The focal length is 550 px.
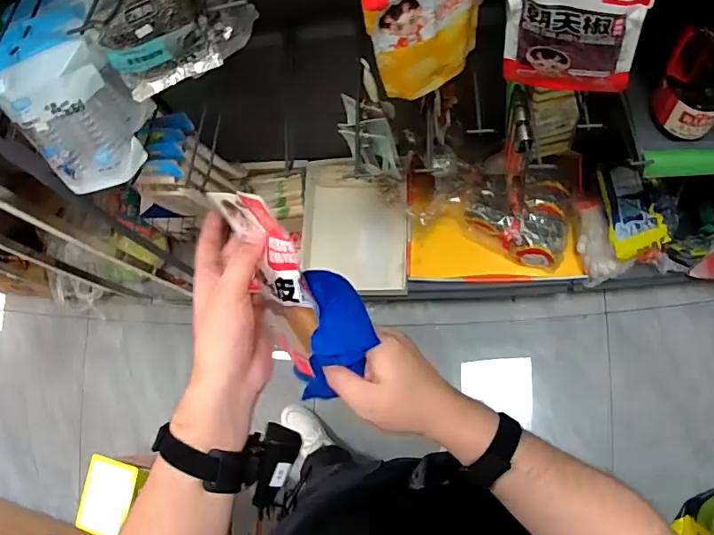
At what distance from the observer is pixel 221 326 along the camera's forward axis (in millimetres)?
384

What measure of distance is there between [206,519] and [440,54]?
1.816 feet

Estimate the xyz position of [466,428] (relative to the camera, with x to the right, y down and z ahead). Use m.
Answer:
(0.080, 0.122, 0.390)

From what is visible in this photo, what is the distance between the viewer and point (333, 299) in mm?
398

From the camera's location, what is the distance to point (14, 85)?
58.0 cm

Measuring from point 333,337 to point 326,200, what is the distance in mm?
985

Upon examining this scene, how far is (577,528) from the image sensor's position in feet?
1.179

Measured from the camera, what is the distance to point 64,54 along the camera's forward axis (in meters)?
0.573

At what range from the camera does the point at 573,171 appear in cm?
119.4

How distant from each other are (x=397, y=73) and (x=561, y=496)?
0.483 m

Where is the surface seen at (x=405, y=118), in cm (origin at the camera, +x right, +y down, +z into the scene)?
(9.0, -27.4, 97.4)

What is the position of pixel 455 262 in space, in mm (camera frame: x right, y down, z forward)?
(227, -9, 1246)

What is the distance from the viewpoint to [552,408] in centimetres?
130.4

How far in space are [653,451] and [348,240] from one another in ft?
3.120

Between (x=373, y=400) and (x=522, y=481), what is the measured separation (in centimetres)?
13.2

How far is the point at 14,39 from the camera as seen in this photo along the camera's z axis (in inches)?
21.72

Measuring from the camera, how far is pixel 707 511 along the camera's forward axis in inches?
39.54
